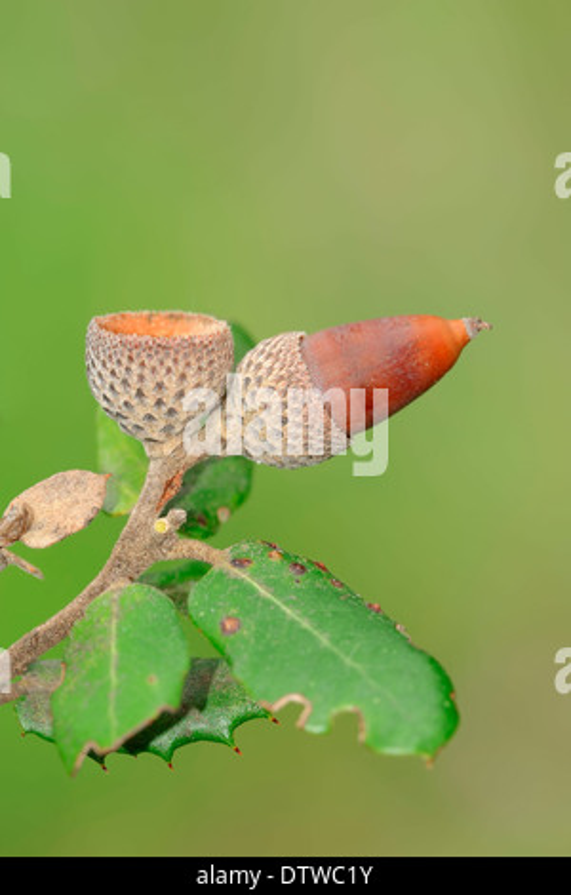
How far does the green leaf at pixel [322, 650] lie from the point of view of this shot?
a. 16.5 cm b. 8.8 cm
a

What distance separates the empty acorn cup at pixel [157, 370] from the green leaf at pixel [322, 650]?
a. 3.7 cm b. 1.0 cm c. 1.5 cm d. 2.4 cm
a

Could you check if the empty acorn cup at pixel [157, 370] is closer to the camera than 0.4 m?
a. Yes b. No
a

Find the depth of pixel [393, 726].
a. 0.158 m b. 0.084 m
a

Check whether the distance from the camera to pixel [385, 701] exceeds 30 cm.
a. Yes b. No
b

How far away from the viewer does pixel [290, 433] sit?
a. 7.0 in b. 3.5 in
a

